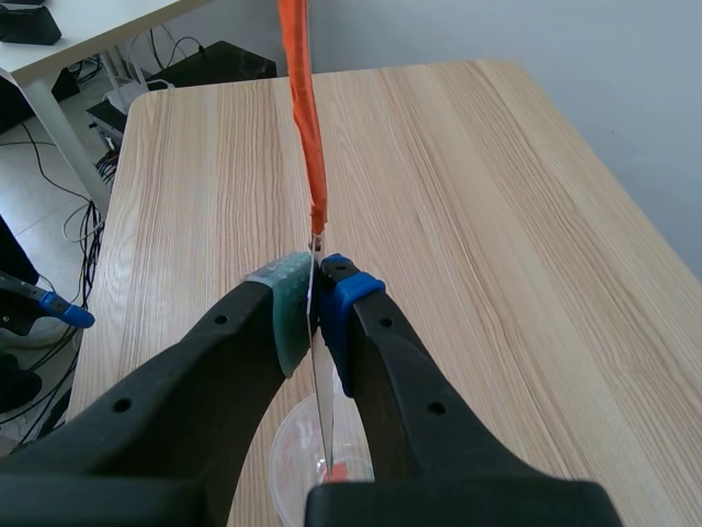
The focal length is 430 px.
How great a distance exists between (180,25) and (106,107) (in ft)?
1.689

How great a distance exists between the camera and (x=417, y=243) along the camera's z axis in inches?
18.03

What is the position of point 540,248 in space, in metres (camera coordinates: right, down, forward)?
(0.193, -0.013, 0.454)

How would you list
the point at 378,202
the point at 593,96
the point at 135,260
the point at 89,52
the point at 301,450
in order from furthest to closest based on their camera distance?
the point at 593,96, the point at 89,52, the point at 378,202, the point at 135,260, the point at 301,450

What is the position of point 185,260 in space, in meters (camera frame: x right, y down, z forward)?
(-0.178, -0.001, 0.444)

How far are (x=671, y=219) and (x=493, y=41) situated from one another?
1.688 ft

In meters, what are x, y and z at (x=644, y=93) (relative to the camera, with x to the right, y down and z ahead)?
(0.514, -0.301, 0.760)

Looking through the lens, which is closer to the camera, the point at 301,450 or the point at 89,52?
the point at 301,450

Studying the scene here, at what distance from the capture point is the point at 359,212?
0.486 m

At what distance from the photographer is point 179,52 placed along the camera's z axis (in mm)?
1382

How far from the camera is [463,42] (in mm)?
954

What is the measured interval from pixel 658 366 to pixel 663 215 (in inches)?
24.51

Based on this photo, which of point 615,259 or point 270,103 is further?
point 270,103

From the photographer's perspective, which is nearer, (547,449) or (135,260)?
(547,449)

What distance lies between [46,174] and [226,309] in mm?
1996

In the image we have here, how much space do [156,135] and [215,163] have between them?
0.358ft

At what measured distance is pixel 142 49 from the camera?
1353mm

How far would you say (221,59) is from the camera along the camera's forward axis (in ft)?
3.845

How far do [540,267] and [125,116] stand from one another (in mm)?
989

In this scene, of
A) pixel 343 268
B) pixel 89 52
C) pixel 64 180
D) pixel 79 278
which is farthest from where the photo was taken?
pixel 64 180

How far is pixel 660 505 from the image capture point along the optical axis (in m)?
0.307

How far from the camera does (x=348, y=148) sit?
1.819ft

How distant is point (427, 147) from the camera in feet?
1.825
